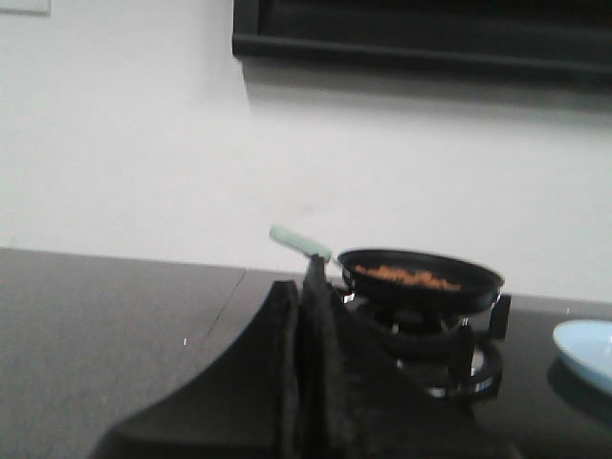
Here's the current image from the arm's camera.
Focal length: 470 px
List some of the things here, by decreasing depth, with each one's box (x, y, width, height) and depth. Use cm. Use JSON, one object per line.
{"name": "black range hood", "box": [232, 0, 380, 83], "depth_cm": 66.0}
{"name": "light blue plate", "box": [553, 320, 59, 76], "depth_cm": 51.4}
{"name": "black frying pan", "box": [338, 250, 166, 66], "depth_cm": 48.0}
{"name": "black stove burner", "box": [354, 297, 156, 101], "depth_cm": 43.2}

